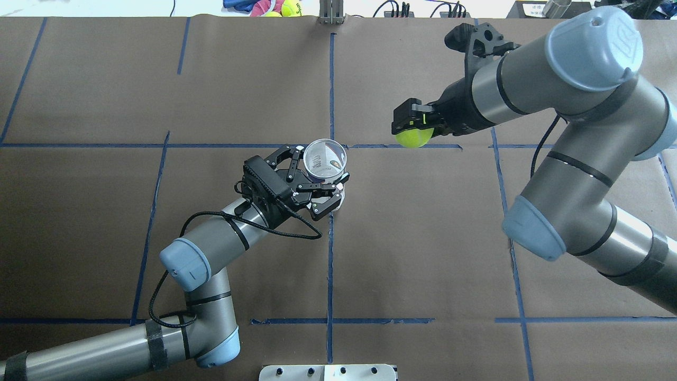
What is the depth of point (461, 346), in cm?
74.1
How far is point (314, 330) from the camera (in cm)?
75.0
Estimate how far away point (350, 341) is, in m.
0.739
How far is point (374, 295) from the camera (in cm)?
77.5
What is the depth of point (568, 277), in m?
0.791
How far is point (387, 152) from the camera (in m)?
0.891
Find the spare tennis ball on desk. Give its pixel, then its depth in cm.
(289, 8), 111.5 cm
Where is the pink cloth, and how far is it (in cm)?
(262, 6), 116.4 cm
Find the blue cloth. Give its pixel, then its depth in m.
(247, 6), 1.170 m
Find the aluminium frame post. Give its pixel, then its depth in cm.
(331, 11), 99.2 cm
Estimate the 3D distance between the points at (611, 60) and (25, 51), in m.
1.285
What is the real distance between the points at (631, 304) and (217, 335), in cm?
83.0
